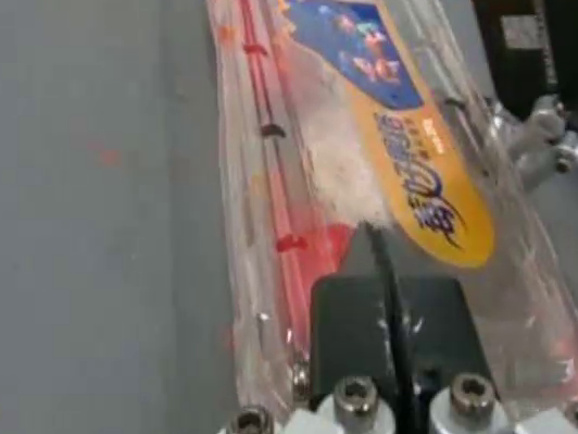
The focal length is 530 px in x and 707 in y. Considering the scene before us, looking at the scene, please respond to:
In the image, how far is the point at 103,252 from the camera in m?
0.152

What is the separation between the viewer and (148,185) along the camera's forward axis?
0.576ft

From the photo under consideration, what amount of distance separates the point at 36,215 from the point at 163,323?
4.2 centimetres

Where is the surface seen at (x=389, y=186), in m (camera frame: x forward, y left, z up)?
(0.163, -0.031, 0.007)

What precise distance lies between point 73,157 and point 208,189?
0.140 feet

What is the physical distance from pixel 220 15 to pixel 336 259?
104mm

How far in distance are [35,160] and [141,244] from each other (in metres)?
0.037

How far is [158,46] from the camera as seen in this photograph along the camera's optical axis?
22.5 centimetres

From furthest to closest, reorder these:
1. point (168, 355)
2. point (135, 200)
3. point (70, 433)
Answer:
point (135, 200)
point (168, 355)
point (70, 433)

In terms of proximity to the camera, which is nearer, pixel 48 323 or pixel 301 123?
pixel 48 323

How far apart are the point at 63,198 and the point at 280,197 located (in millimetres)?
63

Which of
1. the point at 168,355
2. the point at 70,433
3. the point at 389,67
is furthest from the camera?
the point at 389,67

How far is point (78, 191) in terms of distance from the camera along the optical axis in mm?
162

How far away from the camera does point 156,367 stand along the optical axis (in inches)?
5.40

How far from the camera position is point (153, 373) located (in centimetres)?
13.6

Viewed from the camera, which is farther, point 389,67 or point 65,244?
point 389,67

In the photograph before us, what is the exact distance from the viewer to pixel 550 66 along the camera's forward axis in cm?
15.8

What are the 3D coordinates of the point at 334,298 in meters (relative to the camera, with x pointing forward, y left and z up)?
(0.112, -0.010, -0.013)

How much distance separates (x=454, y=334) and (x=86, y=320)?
91mm

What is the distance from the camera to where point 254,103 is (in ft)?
0.584

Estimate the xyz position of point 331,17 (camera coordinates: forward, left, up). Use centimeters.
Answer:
(21.6, -1.8, 6.0)

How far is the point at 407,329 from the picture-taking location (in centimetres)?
10.4

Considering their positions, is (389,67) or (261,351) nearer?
(261,351)
